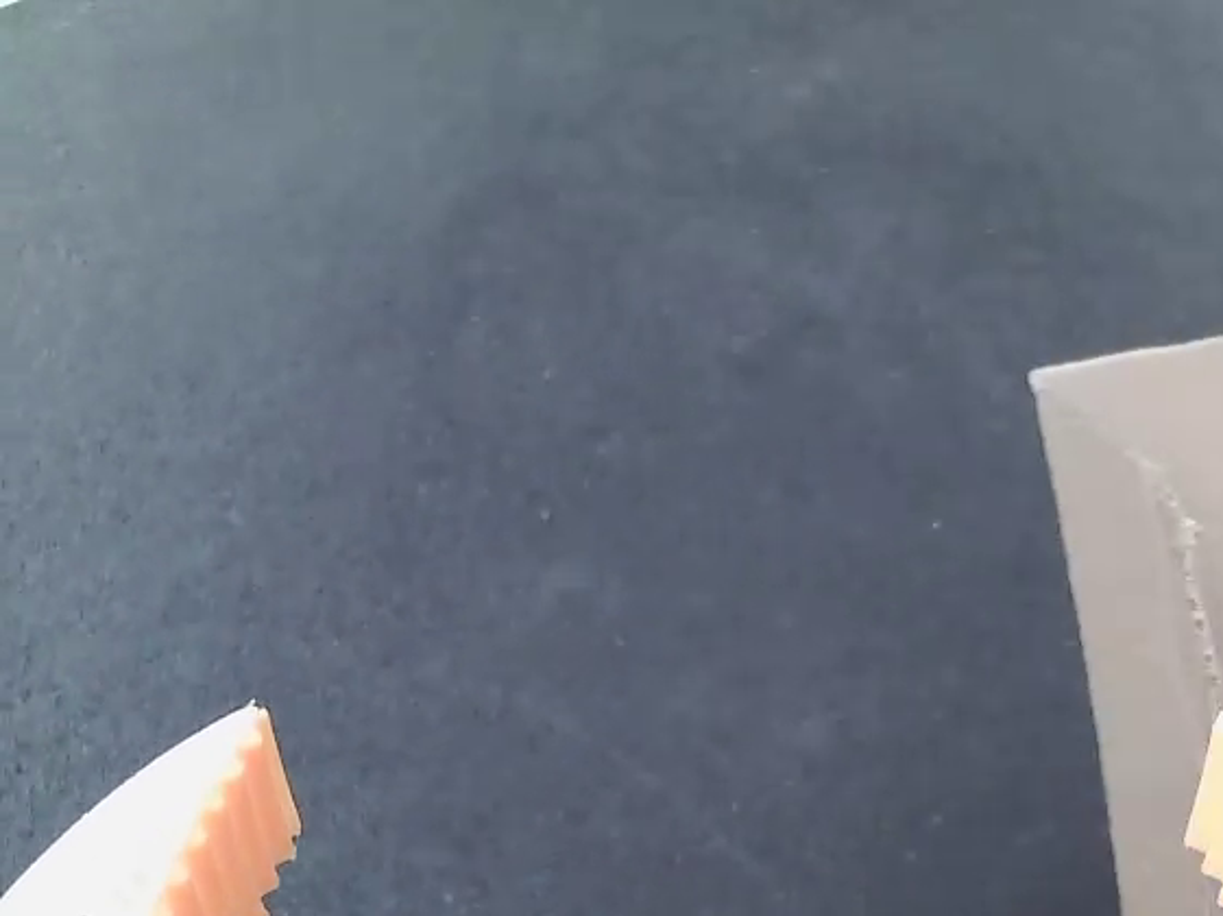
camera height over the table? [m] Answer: Approx. 0.295 m.
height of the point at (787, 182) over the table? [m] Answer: Approx. 0.000 m.
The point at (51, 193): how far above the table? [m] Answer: Approx. 0.000 m.
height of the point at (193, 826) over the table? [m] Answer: Approx. 0.189 m.
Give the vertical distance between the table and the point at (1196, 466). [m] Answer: Approx. 0.147 m.
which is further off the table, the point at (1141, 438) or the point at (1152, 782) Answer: The point at (1141, 438).
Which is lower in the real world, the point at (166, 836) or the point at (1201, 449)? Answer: The point at (1201, 449).
